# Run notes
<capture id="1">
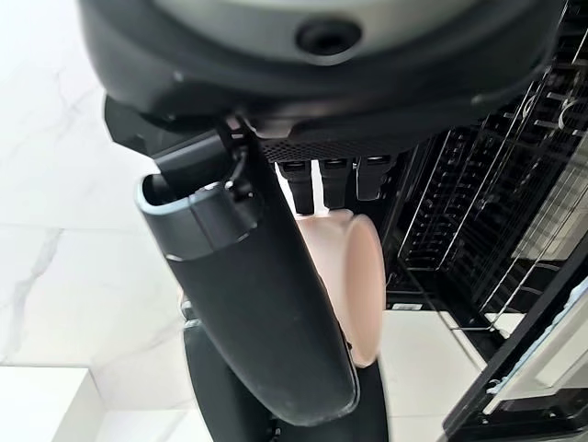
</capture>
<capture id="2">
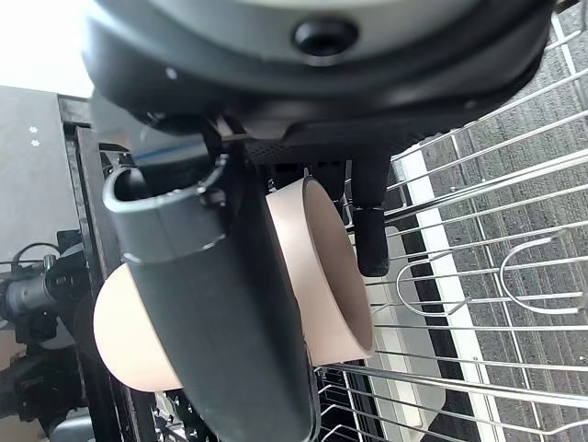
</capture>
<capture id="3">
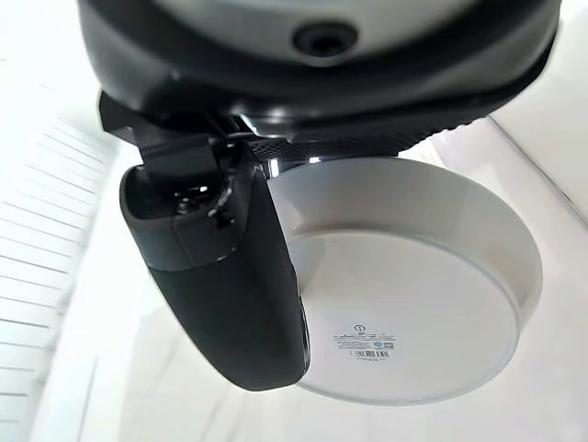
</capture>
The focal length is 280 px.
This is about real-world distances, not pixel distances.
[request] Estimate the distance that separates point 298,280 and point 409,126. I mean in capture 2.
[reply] 5.5 cm
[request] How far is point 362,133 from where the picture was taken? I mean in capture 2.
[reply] 6.4 cm
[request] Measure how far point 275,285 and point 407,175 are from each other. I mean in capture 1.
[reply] 40.6 cm
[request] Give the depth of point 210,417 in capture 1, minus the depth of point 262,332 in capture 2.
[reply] 8.2 cm
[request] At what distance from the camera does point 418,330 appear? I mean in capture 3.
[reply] 12.9 cm
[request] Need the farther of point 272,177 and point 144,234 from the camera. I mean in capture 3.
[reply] point 272,177
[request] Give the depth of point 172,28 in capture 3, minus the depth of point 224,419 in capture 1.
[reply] -10.5 cm
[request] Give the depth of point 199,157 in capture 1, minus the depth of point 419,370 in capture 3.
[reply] -8.5 cm
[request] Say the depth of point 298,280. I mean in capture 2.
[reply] 9.1 cm
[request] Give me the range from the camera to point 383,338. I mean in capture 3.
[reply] 13.7 cm
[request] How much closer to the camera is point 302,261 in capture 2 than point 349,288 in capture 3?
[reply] 2.9 cm
